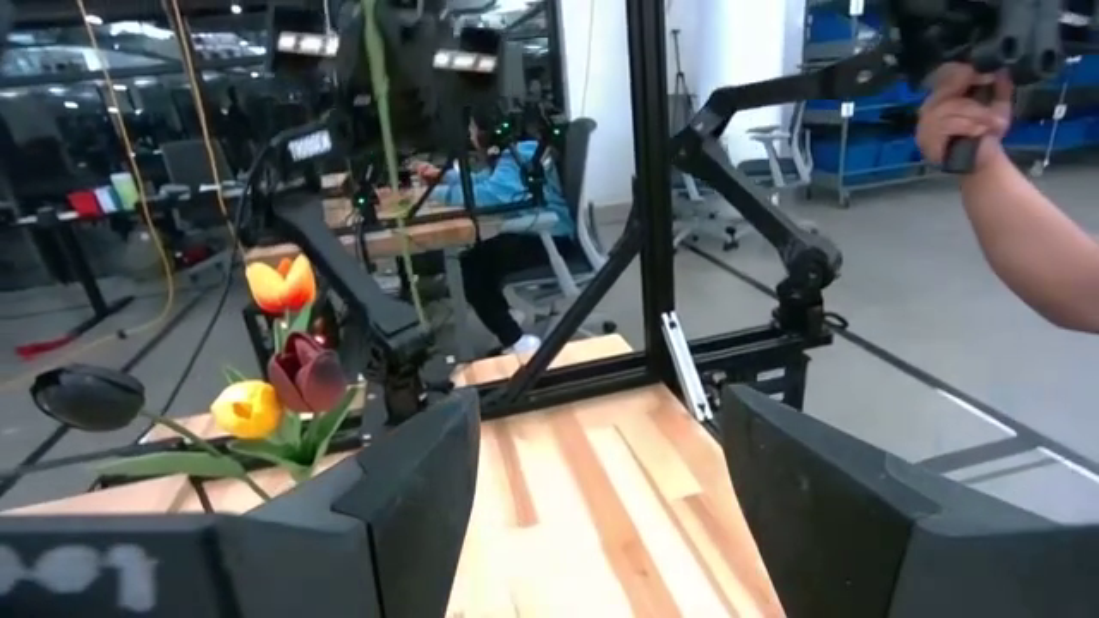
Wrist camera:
Does the orange tulip at pixel column 284, row 285 measure less than 22 mm from side to side? Reply YES or NO.

NO

Give me the depth of the orange tulip at pixel column 284, row 285.

About 432 mm from the camera.

distance from camera to the yellow-orange artificial tulip at pixel column 246, row 409?

Looks like 284 mm.

what is distance of the dark tulip at pixel column 90, row 395 to the camera

That's 282 mm.

Give the depth of the leaf at pixel column 196, row 464 relative to the camera.

349 mm from the camera.

